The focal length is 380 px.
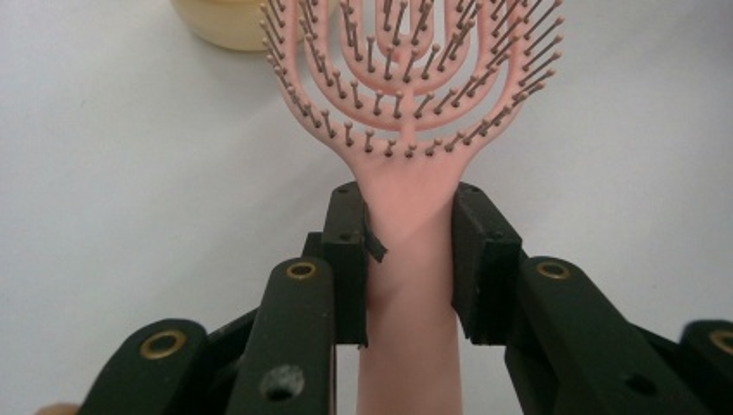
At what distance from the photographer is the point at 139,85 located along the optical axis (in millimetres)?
216

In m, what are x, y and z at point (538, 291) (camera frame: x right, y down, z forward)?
(0.031, 0.015, 0.068)

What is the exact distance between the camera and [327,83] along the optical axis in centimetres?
9.2

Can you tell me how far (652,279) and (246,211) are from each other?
7.62 inches

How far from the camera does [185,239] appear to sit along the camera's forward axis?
0.177m

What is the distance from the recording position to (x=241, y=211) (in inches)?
7.23

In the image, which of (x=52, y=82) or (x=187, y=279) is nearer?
(x=187, y=279)

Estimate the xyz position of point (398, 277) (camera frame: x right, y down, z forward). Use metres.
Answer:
(0.008, 0.017, 0.093)

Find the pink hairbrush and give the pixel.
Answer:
[412, 104]

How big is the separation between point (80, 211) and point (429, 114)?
0.183 m

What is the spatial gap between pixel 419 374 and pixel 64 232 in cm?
18.2

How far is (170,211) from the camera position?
183 millimetres

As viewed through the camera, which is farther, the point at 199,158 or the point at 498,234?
the point at 199,158

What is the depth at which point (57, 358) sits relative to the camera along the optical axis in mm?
154

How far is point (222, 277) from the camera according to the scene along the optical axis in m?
0.170

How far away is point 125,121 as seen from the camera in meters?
0.206

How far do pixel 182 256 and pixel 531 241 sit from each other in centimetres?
16.4

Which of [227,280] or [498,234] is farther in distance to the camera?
[227,280]
